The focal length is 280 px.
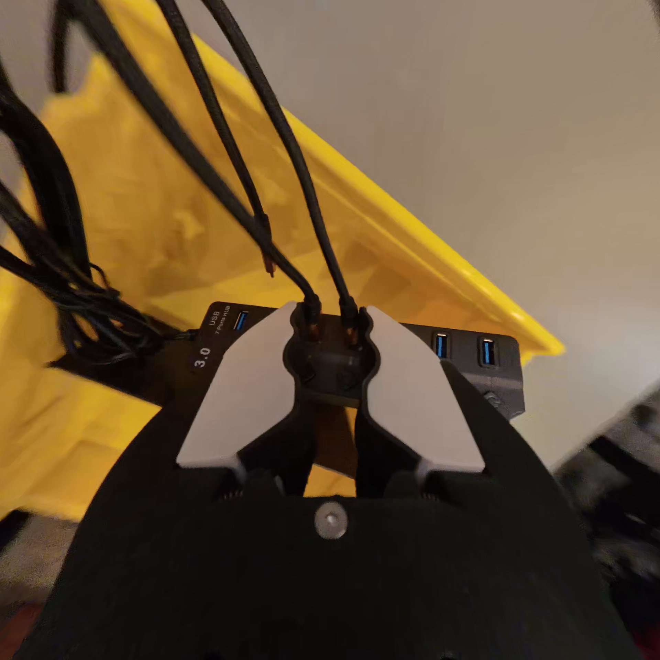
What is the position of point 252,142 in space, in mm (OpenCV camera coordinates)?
(-33, -79, 117)

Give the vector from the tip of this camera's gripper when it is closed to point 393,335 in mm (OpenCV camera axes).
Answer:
(24, 12, -39)

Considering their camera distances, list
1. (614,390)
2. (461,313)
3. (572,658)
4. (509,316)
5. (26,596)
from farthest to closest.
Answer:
(26,596) → (614,390) → (461,313) → (509,316) → (572,658)

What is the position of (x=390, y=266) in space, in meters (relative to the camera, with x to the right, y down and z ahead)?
(0.045, -0.047, 0.205)

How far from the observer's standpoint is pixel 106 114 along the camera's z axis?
83 mm

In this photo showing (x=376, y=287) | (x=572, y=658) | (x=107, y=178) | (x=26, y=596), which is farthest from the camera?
(x=26, y=596)

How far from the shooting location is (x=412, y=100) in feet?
0.574

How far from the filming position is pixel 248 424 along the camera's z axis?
0.231ft

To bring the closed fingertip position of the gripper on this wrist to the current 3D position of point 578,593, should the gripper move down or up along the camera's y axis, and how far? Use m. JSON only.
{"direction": "down", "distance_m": 0.053}

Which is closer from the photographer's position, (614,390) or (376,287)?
(376,287)

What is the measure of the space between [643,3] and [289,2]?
21.9 centimetres

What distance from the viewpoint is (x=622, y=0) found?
0.556 feet

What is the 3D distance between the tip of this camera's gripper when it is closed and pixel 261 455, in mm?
89

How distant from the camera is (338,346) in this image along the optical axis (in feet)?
0.455

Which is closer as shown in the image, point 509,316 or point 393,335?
point 393,335

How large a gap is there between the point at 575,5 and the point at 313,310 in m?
0.247

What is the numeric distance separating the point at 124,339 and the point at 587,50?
0.320m

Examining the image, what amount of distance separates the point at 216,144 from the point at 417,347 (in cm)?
13.8

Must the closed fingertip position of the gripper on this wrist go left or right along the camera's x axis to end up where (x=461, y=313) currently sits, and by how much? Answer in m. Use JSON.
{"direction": "right", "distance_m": 0.085}

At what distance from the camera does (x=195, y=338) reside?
0.494ft

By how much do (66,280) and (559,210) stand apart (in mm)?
303

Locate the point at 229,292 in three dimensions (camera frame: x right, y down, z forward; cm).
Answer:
(-7.3, -2.7, 20.2)

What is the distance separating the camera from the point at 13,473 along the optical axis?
164mm

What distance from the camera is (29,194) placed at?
80mm

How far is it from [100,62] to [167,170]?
0.184 feet

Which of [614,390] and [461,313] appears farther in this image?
[614,390]

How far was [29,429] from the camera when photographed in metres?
0.152
